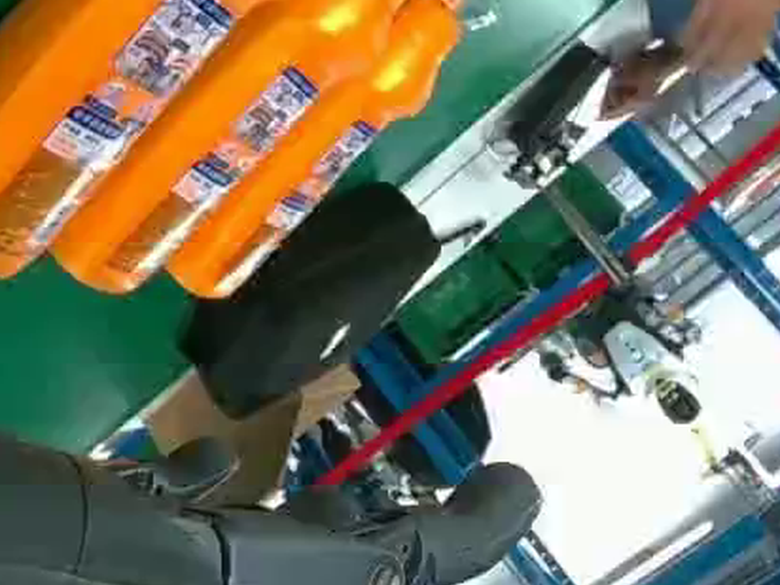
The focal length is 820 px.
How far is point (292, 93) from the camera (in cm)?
46.9
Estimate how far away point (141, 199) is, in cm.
47.1
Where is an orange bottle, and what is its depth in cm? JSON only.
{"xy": [277, 197], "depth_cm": 57.8}
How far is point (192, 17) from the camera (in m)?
0.361
